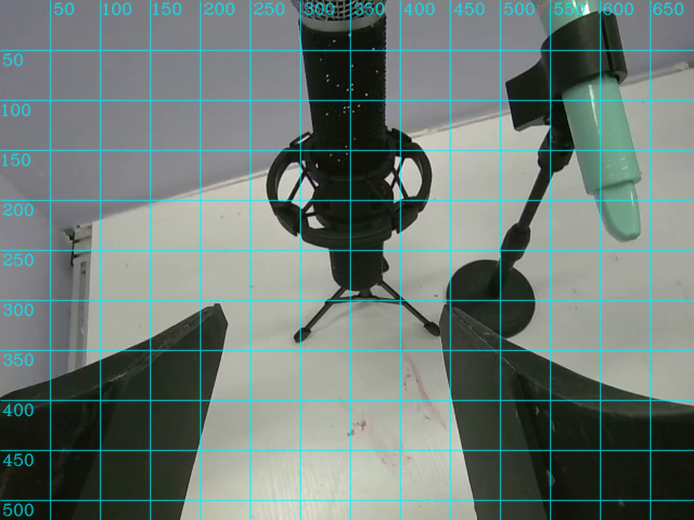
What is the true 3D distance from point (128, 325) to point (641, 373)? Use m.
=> 0.639
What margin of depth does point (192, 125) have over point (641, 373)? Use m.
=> 0.118
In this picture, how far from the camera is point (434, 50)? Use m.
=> 0.625
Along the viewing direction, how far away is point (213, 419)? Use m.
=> 0.488
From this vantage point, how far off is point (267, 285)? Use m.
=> 0.583
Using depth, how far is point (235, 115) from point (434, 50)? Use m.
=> 0.308
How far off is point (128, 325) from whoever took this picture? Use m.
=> 0.562
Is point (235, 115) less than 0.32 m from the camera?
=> no
